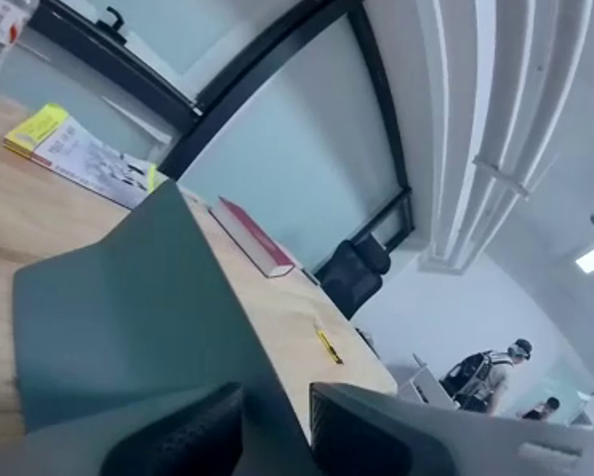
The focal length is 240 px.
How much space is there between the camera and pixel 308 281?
3.282 feet

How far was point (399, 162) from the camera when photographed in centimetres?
195.2

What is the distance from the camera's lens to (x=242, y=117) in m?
1.02

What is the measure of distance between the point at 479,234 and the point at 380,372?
2360 mm

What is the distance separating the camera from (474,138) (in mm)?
1364

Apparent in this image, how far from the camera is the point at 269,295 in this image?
21.17 inches

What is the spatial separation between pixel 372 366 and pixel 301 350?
0.44 m

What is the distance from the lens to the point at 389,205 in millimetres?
2297

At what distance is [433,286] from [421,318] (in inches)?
22.35

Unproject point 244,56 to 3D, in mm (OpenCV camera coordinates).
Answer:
(-193, -709, 828)

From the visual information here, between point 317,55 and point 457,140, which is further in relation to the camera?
point 457,140

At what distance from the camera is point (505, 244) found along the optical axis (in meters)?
3.40

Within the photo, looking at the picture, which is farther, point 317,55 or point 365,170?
point 365,170

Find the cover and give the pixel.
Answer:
(140, 327)

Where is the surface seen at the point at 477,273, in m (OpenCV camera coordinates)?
(2.995, 0.509, 3.487)

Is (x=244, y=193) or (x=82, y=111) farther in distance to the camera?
(x=244, y=193)

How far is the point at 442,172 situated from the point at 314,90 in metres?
1.31

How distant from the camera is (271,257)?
0.63 meters
